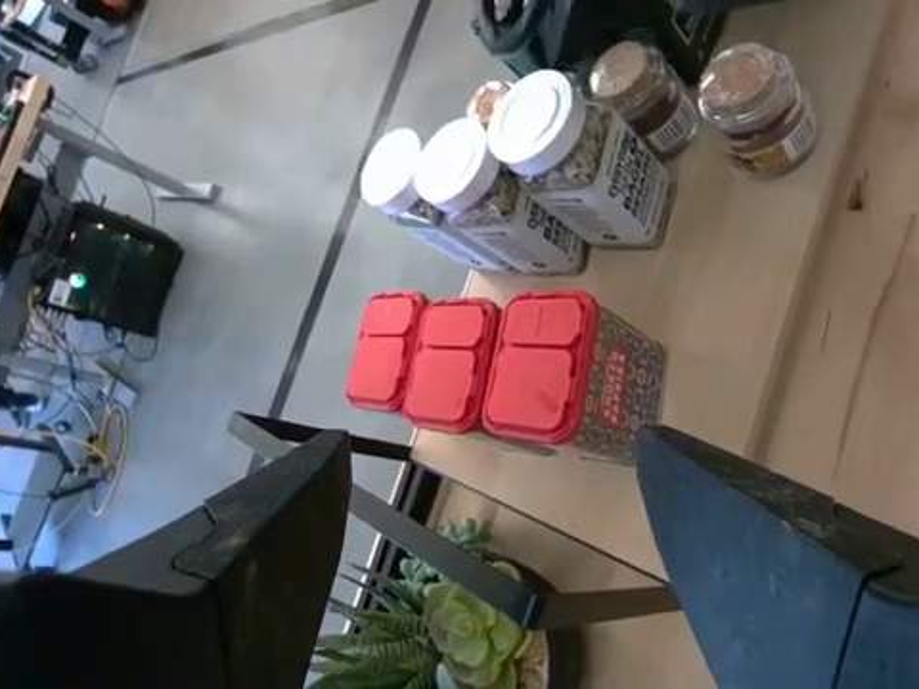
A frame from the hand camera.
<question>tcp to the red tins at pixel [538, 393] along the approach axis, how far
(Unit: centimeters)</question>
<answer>Roughly 14.0 cm.</answer>
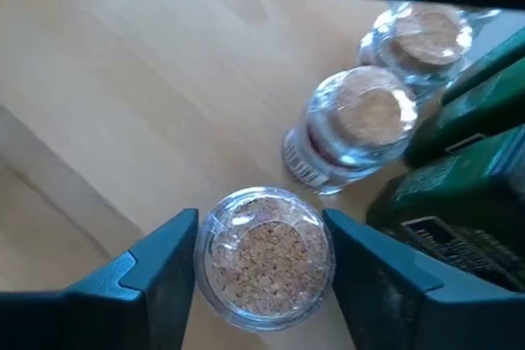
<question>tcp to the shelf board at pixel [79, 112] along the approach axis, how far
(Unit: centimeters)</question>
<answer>Roughly 7.4 cm.</answer>
